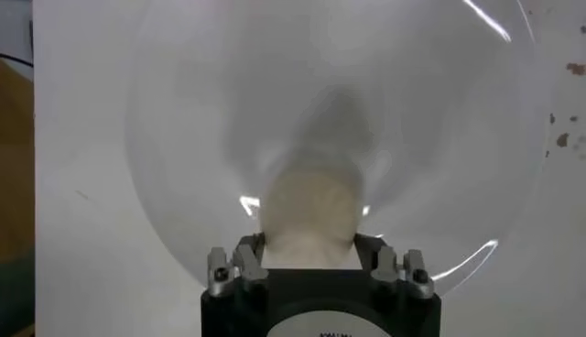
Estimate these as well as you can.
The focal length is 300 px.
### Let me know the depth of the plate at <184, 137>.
24.1 cm

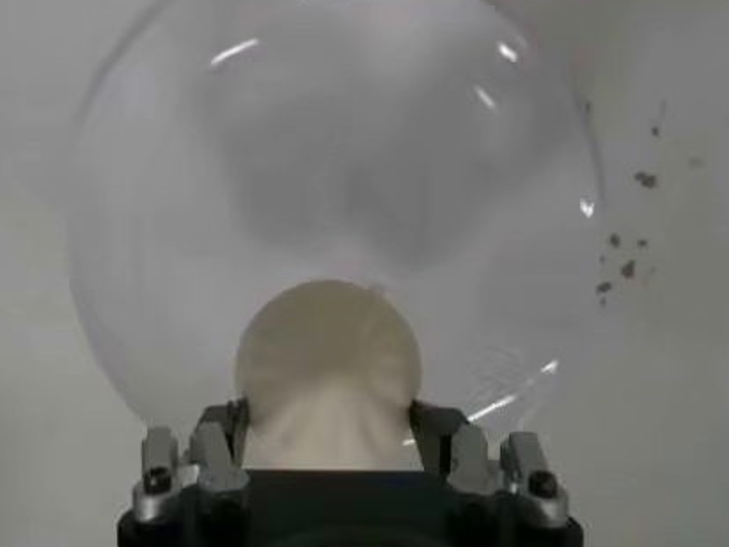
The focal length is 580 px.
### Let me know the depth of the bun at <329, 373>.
23.0 cm

